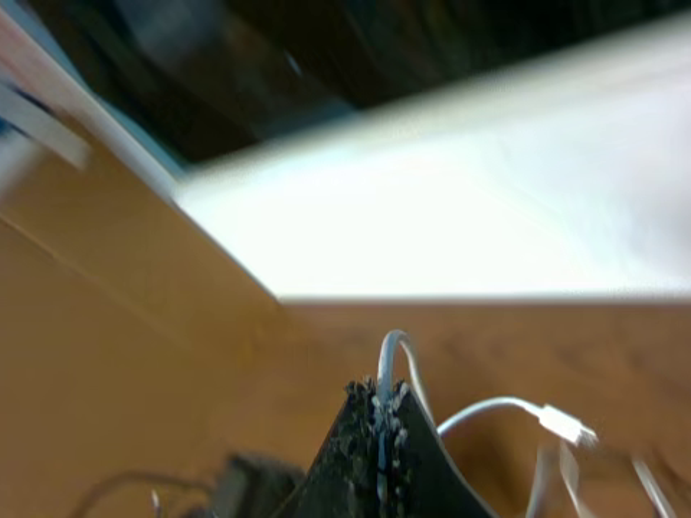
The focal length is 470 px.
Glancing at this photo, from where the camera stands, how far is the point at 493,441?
652 millimetres

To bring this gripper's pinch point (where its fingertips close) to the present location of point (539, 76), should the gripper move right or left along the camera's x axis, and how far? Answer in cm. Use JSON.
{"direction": "right", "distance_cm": 20.9}

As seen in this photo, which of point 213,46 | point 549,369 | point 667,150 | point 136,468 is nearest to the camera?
point 667,150

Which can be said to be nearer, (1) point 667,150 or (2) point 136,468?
(1) point 667,150

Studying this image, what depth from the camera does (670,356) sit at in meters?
0.59

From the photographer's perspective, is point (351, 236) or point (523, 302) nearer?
point (523, 302)

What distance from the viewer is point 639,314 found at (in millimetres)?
647

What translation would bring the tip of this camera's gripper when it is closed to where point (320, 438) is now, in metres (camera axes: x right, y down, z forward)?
(-0.048, 0.282, 0.734)

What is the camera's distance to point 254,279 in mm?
1122

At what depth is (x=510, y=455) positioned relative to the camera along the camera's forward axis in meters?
0.62

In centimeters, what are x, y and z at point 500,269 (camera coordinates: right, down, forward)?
(25.3, 1.7, 74.8)

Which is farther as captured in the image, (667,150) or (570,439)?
(570,439)

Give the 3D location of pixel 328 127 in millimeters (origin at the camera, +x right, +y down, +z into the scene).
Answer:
(-25, -212, 752)

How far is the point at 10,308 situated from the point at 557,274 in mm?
865

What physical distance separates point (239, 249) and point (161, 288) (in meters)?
0.18

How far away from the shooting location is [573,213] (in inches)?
23.48

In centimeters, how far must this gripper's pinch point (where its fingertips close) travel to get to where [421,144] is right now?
55.9

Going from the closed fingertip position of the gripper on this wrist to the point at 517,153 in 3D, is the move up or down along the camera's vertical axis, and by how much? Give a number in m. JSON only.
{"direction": "up", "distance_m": 0.164}

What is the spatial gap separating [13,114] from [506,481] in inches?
37.64

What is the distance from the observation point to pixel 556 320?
0.72 meters

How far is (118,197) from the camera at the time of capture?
901 millimetres

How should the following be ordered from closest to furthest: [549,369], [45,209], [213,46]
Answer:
[549,369] → [213,46] → [45,209]

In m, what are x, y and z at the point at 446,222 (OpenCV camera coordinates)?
(0.157, -0.057, 0.711)

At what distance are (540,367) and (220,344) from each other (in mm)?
680

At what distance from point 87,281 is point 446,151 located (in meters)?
0.67

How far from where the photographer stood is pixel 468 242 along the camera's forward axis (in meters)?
0.73

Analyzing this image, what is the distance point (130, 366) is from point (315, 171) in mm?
524
